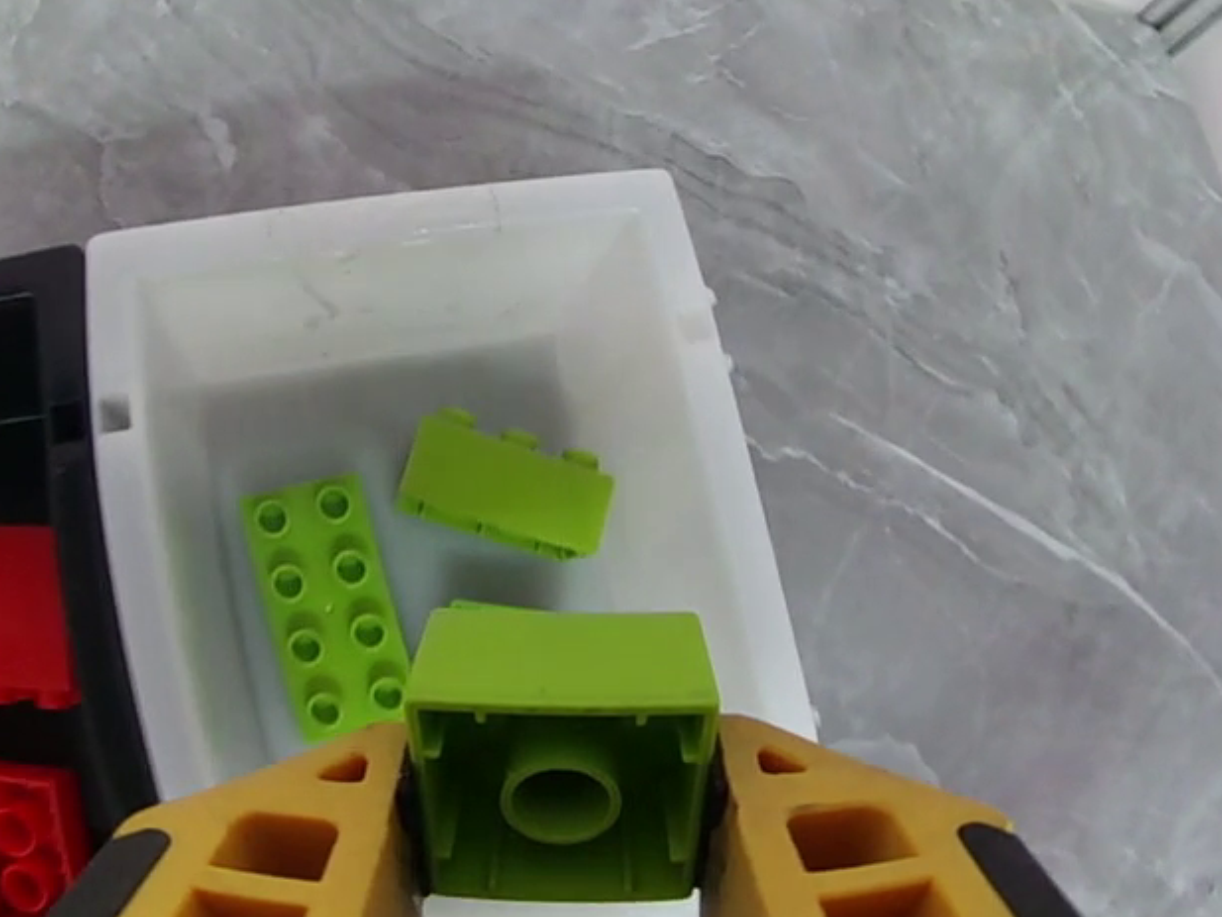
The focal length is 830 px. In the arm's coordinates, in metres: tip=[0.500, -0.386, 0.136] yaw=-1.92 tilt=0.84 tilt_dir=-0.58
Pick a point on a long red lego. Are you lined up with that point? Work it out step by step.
Long red lego: pixel (18, 813)
Where the gripper would land if lowered straight down: (584, 751)
Offset right in the picture ~ -0.115 m
Offset up in the picture ~ -0.045 m
Picture right, in the arm's axes = (cos(yaw), sin(yaw)) = (cos(-1.92), sin(-1.92)) = (-0.342, -0.940)
Picture up, in the arm's axes = (-sin(yaw), cos(yaw)) = (0.940, -0.342)
Move = offset right * picture right + offset up * picture up = -0.115 * (-0.342, -0.940) + (-0.045) * (0.940, -0.342) = (-0.003, 0.123) m
Target = tip + move = (0.500, -0.386) + (-0.003, 0.123) = (0.497, -0.263) m
Length of the move = sqrt((-0.003)**2 + 0.123**2) = 0.123 m
Lined up (within 0.02 m)? 0.123 >= 0.02, so no
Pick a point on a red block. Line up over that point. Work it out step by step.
Red block: pixel (12, 648)
Where the gripper would land if lowered straight down: (584, 751)
Offset right in the picture ~ -0.109 m
Offset up in the picture ~ -0.001 m
Picture right, in the arm's axes = (cos(yaw), sin(yaw)) = (cos(-1.92), sin(-1.92)) = (-0.342, -0.940)
Picture up, in the arm's axes = (-sin(yaw), cos(yaw)) = (0.940, -0.342)
Move = offset right * picture right + offset up * picture up = -0.109 * (-0.342, -0.940) + (-0.001) * (0.940, -0.342) = (0.036, 0.103) m
Target = tip + move = (0.500, -0.386) + (0.036, 0.103) = (0.536, -0.283) m
Length of the move = sqrt(0.036**2 + 0.103**2) = 0.109 m
Already lined up (within 0.02 m)? 0.109 >= 0.02, so no
